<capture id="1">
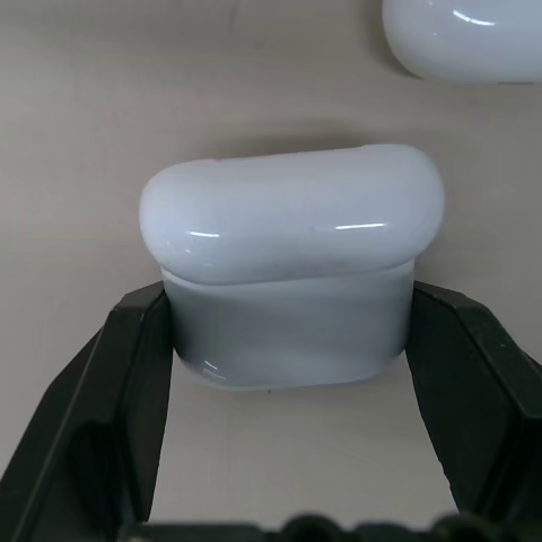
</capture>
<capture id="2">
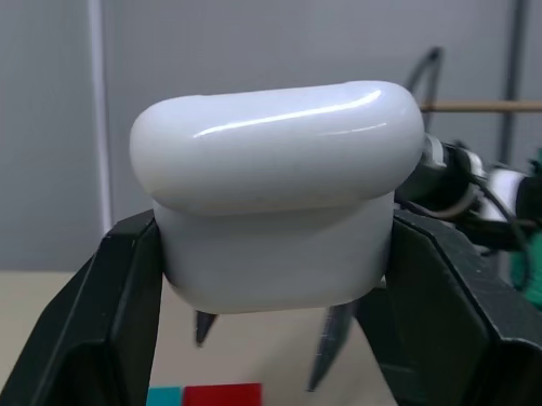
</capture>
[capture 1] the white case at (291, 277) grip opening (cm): 4.6
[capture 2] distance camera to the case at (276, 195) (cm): 7.4
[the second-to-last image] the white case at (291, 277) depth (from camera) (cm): 7.9
